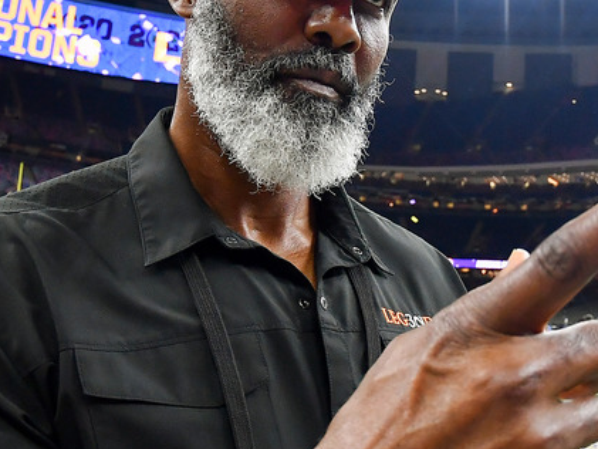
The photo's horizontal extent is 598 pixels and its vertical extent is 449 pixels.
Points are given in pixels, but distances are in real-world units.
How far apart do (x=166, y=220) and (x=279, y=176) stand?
25cm

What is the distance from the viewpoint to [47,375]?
1.23m

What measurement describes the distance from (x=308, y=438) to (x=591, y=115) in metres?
57.5

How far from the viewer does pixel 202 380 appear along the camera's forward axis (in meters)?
1.30

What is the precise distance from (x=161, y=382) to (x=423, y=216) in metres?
55.2

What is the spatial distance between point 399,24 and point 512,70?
7540 mm

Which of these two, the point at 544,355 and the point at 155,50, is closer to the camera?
the point at 544,355

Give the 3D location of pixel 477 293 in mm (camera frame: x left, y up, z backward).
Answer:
(-172, -66, -920)

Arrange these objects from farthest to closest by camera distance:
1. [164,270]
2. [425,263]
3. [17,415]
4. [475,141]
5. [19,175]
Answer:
[475,141] → [19,175] → [425,263] → [164,270] → [17,415]

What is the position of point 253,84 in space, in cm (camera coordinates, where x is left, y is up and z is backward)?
(8, 23, -159)

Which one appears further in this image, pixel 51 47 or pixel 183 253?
pixel 51 47

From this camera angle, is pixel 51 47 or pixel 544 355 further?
pixel 51 47

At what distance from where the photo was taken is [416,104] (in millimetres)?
58482

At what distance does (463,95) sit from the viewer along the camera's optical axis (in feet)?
190

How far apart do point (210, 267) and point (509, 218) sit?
55839 millimetres

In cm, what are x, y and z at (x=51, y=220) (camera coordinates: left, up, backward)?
(36, 0, -139)

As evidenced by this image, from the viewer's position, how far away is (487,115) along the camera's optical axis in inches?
2277

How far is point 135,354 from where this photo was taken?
4.18ft

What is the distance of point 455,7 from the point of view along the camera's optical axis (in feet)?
184

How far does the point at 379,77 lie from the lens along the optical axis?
1.88 m

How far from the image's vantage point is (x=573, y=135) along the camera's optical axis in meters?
56.1

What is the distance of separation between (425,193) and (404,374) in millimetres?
54343

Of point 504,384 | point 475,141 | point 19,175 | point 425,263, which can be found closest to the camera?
point 504,384
